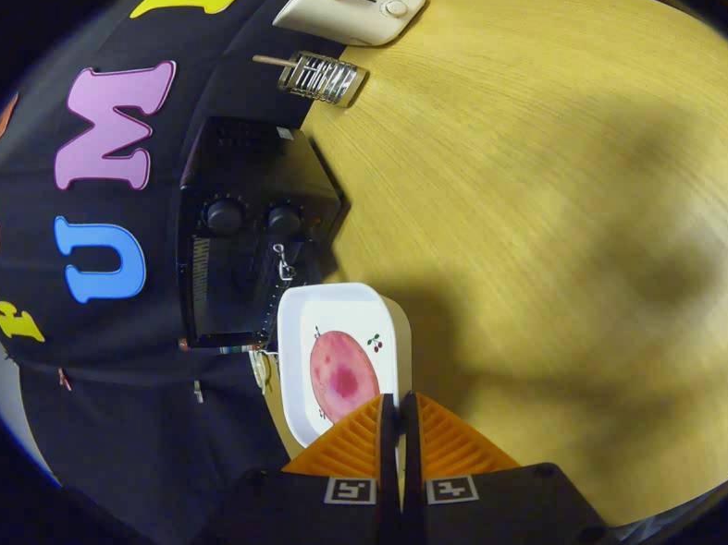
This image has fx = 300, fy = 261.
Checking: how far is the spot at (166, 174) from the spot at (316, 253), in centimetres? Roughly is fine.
About 54 cm.

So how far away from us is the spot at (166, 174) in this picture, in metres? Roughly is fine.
About 0.58 m.

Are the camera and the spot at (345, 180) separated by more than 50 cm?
no

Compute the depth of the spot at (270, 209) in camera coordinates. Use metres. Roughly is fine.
Depth: 0.28 m.

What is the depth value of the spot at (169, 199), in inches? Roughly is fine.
That's 25 in.

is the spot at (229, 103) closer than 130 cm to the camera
yes

